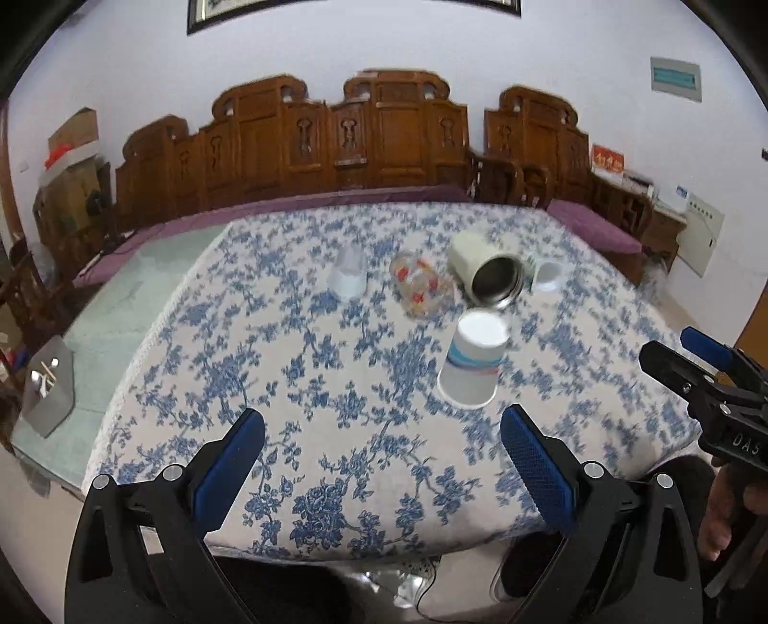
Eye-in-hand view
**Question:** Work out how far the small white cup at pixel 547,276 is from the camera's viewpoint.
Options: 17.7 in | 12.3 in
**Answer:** 17.7 in

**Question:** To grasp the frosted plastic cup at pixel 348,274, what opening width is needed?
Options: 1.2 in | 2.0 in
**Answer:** 2.0 in

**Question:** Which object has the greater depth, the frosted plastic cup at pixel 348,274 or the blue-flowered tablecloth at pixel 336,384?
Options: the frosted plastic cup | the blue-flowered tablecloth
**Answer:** the frosted plastic cup

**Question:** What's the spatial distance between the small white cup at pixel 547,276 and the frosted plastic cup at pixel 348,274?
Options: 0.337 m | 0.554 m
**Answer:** 0.337 m

